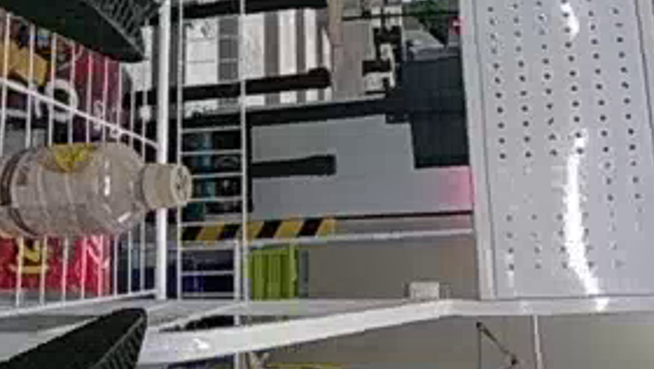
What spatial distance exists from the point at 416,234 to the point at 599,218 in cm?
140.4

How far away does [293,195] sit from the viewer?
7.558ft

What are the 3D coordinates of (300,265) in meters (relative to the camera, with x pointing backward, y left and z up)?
(-1.974, 0.102, -0.312)

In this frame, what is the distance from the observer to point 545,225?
488 millimetres

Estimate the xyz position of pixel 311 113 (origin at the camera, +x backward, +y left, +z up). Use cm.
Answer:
(-151.0, 4.4, 21.2)

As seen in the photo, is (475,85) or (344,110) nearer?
(475,85)

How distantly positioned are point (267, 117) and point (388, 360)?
3.823 ft

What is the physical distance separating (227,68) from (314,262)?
1.250 m

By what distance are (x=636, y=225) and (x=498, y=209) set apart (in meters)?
0.128

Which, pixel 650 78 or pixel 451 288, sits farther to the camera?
pixel 451 288

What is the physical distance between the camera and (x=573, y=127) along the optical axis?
496mm

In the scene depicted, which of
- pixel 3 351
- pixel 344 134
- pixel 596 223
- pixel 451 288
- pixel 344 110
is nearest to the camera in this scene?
pixel 3 351

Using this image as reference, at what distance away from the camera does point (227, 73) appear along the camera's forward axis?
9.260 ft

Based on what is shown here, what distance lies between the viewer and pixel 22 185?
12.96 inches

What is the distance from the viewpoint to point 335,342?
214.7cm

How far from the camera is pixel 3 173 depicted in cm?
33.2

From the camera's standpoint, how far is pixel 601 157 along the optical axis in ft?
1.594
